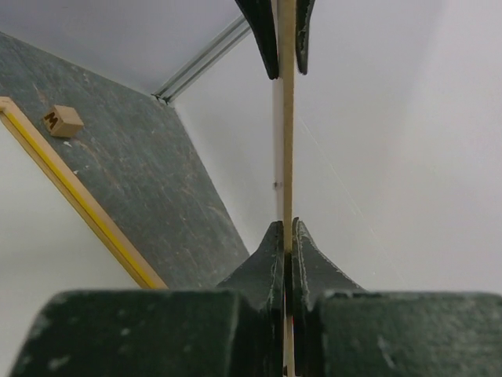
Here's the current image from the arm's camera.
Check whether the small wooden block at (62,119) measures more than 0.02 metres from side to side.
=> yes
